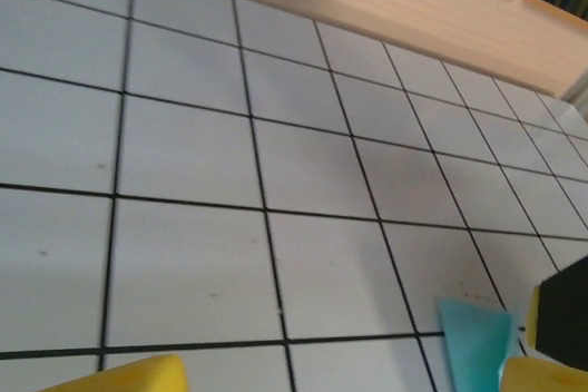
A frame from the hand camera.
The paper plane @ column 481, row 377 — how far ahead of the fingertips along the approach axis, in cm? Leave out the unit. 16.2
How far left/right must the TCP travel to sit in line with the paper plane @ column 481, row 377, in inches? right 3.9
